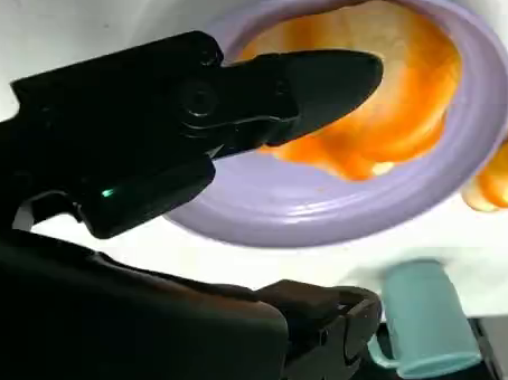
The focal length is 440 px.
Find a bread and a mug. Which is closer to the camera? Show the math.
Bread: pixel (397, 124), depth ≈ 18.6 cm
Mug: pixel (434, 344), depth ≈ 39.5 cm
Comparison: 18.6 < 39.5
Closer: bread
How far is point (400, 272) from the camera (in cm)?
43.3
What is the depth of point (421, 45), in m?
0.171
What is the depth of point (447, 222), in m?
0.368
